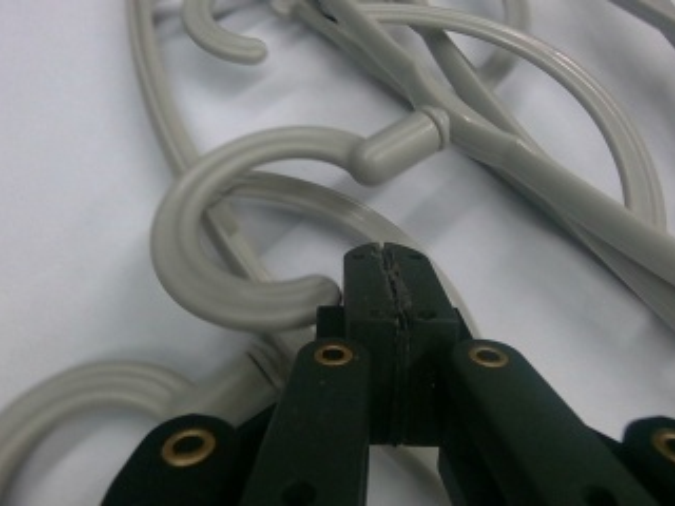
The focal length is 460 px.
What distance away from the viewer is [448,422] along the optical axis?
0.073 meters

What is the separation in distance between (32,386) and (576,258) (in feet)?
0.553

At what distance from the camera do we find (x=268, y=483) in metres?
0.049

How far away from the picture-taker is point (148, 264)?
14.6cm

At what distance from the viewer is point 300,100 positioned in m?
0.183

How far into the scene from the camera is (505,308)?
0.460 ft

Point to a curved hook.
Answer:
(178, 230)

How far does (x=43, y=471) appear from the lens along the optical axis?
0.379ft

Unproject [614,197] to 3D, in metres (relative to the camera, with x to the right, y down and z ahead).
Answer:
(0.099, -0.020, 0.162)

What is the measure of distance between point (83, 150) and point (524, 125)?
6.61 inches

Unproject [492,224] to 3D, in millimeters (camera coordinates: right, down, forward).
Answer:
(53, -10, 155)

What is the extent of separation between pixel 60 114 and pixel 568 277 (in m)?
0.195

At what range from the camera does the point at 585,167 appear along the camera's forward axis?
0.168 m

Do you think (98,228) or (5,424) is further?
(98,228)

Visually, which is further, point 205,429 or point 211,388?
point 211,388

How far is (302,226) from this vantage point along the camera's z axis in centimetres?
15.0

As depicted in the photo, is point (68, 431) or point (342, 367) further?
point (68, 431)

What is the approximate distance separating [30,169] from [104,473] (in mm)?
111
